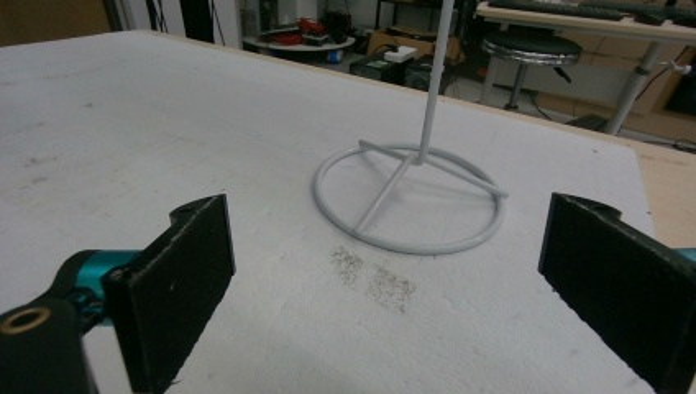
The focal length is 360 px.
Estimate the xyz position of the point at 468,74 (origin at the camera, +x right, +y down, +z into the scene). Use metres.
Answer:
(0.899, -0.909, 2.616)

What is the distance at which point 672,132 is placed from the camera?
1912 mm

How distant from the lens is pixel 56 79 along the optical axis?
1.367ft

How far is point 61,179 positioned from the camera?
0.248m

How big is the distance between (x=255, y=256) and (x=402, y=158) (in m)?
0.129

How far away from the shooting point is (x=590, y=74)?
189.1 cm

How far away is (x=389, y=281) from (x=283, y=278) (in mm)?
56

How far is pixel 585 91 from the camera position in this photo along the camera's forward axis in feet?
6.363

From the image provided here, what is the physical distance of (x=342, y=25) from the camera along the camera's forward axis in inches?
118.97

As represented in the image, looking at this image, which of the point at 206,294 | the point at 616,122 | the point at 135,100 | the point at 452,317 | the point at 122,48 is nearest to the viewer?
the point at 206,294

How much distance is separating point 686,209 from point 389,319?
0.276 meters

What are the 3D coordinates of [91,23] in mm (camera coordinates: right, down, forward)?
(-1221, -833, 1689)

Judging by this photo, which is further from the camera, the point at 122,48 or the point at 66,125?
the point at 122,48

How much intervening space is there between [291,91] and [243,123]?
0.106 m

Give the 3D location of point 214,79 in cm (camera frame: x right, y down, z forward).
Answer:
(-16.5, -14.8, 44.3)

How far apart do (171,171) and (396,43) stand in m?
2.496

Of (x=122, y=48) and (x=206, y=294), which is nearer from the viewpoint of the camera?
(x=206, y=294)

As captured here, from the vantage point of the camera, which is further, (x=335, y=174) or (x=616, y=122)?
(x=616, y=122)

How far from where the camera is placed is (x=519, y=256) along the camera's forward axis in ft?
0.682

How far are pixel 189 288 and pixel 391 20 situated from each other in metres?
3.478

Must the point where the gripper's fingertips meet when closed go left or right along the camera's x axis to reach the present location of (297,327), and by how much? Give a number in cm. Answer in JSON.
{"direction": "left", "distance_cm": 3.1}

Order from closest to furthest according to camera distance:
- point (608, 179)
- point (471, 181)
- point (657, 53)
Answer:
1. point (471, 181)
2. point (608, 179)
3. point (657, 53)

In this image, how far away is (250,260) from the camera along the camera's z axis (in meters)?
0.195

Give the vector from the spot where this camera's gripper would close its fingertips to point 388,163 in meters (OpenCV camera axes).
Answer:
(0.025, -0.036, 0.177)

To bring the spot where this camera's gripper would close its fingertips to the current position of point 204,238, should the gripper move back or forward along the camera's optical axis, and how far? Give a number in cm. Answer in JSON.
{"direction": "back", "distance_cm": 3.0}

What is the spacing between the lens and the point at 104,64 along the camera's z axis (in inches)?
18.74

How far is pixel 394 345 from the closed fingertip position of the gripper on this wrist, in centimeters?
7.3
